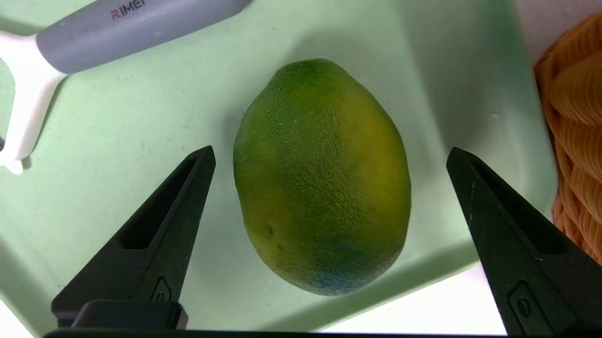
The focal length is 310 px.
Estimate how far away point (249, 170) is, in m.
0.097
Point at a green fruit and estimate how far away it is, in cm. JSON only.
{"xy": [322, 179], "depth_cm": 9.0}
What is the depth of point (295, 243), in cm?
9.4
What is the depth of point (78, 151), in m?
0.142
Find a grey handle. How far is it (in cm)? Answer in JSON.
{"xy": [115, 27], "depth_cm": 11.3}
